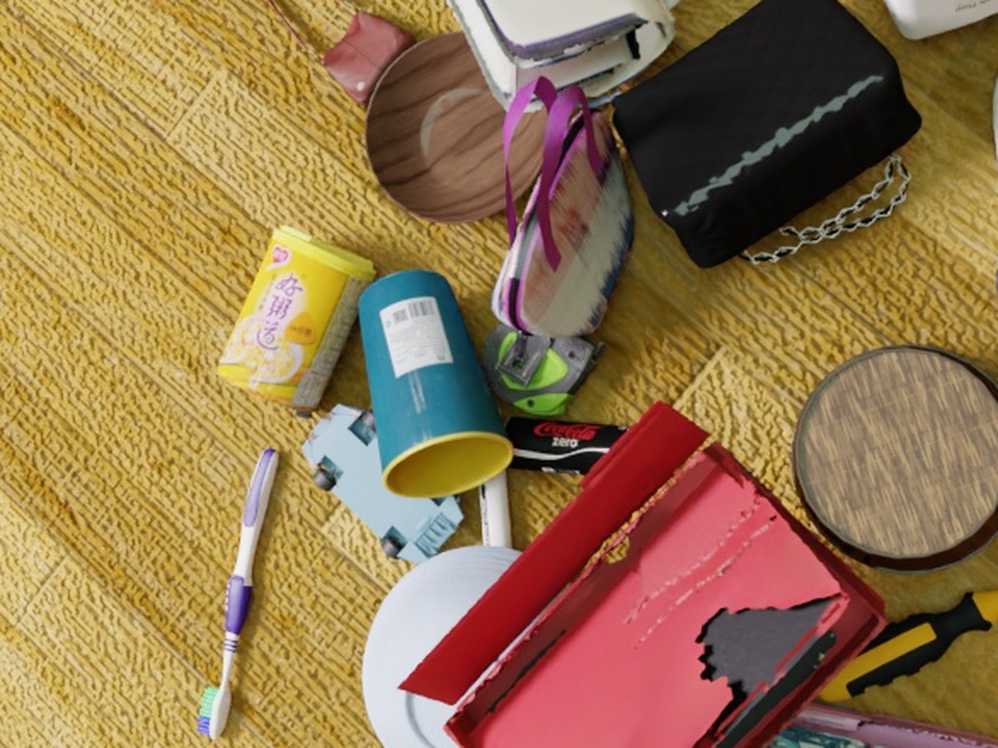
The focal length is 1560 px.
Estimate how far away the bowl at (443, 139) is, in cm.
96.7
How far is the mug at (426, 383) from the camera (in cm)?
92.9
